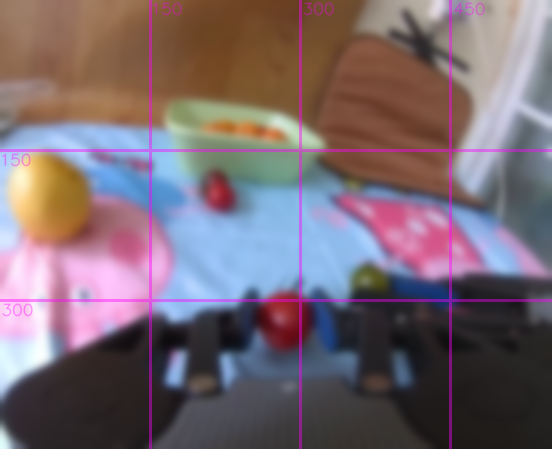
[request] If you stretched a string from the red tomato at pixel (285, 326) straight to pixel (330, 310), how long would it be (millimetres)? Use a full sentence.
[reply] The vector from the red tomato at pixel (285, 326) to pixel (330, 310) has a length of 25 mm.
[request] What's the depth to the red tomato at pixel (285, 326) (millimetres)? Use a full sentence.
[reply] Along the camera's viewing axis, the red tomato at pixel (285, 326) is 129 mm out.
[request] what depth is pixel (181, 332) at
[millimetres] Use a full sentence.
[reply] The camera's distance to pixel (181, 332) comes out to 92 mm.
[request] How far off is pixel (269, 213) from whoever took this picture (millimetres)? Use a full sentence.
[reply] As far as I can tell, pixel (269, 213) is 269 mm from the camera.
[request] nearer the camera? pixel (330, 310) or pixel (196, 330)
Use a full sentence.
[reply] The nearer to the camera, of pixel (330, 310) and pixel (196, 330), is pixel (196, 330).
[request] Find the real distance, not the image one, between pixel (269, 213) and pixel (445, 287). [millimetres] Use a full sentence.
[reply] The segment joining pixel (269, 213) and pixel (445, 287) has a length of 164 mm.
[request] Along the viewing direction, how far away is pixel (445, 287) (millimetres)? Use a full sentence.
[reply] In camera coordinates, pixel (445, 287) has a depth of 159 mm.
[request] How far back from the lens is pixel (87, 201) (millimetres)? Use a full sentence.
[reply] From where the picture was taken, pixel (87, 201) is about 173 mm away.
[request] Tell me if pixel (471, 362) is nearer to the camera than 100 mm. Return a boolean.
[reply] true
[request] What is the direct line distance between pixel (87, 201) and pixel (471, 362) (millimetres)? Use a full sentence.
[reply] The distance separating pixel (87, 201) and pixel (471, 362) is roughly 220 mm.
